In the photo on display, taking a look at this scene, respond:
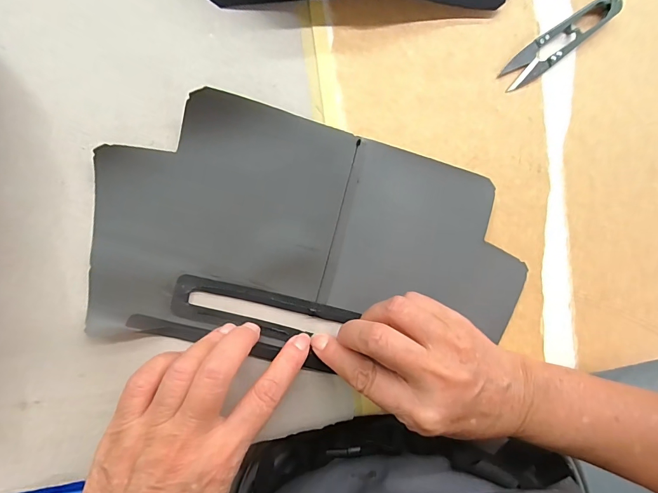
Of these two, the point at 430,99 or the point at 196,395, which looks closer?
the point at 196,395

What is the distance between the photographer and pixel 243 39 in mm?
252

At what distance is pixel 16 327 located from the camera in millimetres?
249

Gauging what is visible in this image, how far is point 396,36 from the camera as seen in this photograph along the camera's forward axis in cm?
26.0

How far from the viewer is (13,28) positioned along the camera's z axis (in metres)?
0.242

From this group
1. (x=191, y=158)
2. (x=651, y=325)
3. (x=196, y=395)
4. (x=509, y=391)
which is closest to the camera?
(x=196, y=395)

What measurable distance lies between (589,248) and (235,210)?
27.0 cm

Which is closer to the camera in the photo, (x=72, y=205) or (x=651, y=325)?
(x=72, y=205)

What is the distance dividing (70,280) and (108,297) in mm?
26

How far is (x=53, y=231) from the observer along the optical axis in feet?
0.810

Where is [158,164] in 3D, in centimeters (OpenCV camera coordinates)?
(-10.9, -5.3, 24.9)

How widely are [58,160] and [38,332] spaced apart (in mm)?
109

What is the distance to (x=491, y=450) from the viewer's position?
11.39 inches

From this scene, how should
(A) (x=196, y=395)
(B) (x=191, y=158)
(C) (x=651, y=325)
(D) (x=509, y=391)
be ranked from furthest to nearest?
(C) (x=651, y=325), (B) (x=191, y=158), (D) (x=509, y=391), (A) (x=196, y=395)

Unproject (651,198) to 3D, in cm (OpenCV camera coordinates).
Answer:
(25.9, -3.9, 28.3)

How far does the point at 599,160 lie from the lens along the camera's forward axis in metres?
0.280

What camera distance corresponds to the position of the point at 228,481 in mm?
210

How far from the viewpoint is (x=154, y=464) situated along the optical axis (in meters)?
0.198

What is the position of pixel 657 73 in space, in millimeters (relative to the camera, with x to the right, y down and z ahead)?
(260, -137, 281)

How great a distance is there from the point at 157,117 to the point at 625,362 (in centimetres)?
39.6

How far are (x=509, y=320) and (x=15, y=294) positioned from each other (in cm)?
33.6
